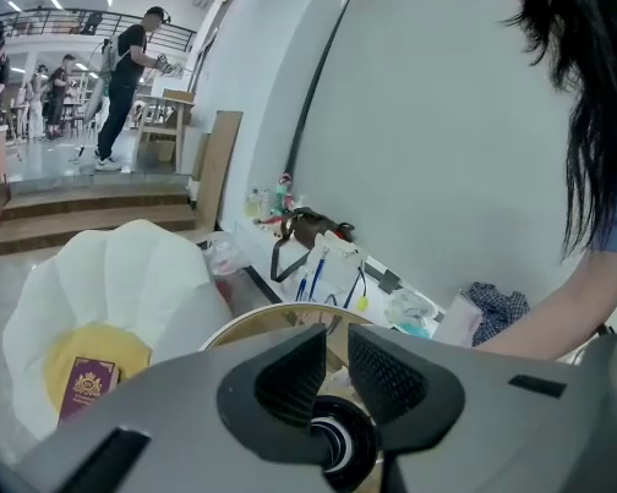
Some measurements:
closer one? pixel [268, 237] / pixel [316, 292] pixel [316, 292]
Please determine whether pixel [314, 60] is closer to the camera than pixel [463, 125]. no
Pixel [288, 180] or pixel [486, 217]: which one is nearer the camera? pixel [486, 217]
